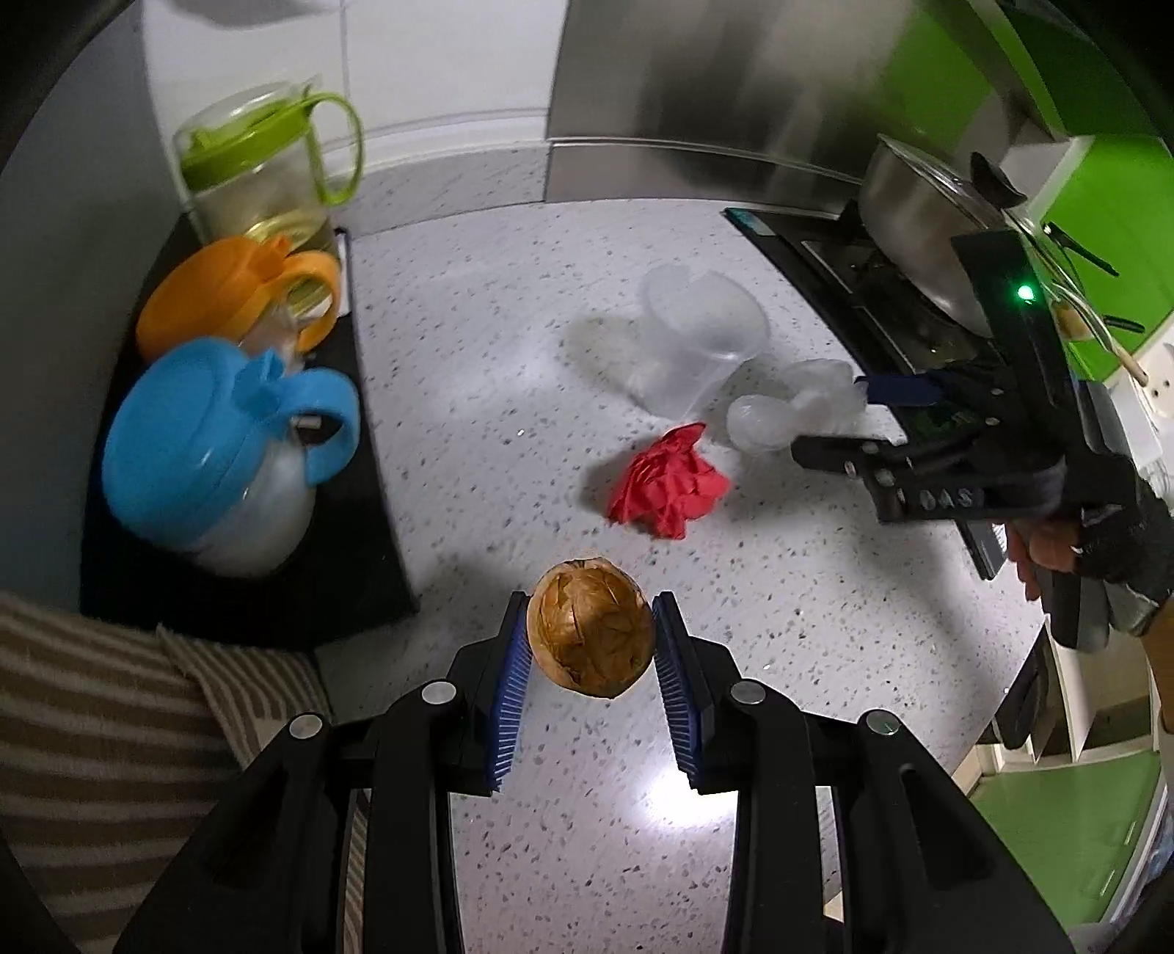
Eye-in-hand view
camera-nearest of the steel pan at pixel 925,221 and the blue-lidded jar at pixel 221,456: blue-lidded jar
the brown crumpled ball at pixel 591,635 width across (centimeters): 3.6
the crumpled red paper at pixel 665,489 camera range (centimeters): 19.1
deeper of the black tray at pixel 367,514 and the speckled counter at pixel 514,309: speckled counter
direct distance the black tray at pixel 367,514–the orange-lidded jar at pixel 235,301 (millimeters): 122
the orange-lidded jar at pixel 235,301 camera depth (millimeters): 140
